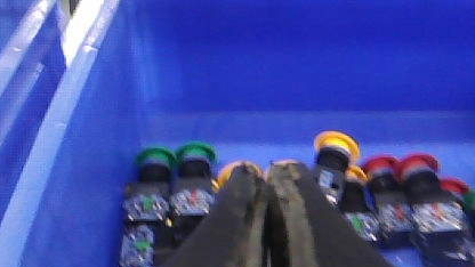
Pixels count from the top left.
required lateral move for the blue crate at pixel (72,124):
left
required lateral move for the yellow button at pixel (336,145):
right
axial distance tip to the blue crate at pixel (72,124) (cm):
21.4
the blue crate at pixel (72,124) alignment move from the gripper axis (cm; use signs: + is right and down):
[-11.4, 7.5]
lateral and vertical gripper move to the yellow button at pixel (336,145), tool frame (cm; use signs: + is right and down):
[6.3, 14.5]
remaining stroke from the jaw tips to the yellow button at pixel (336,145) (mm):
319
